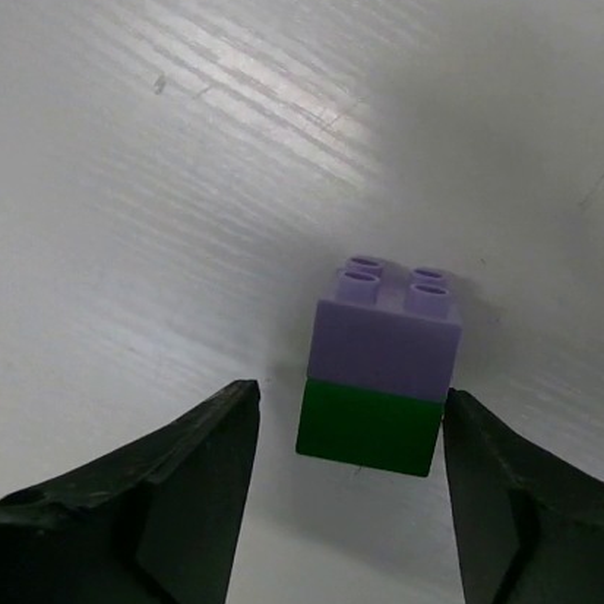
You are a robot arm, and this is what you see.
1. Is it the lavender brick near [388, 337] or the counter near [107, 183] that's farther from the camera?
The counter lies farther out.
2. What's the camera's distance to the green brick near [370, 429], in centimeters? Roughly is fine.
13 cm from the camera.
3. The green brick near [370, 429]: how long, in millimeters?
31 mm end to end.
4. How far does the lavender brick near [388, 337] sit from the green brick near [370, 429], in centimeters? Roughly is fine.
Around 2 cm.
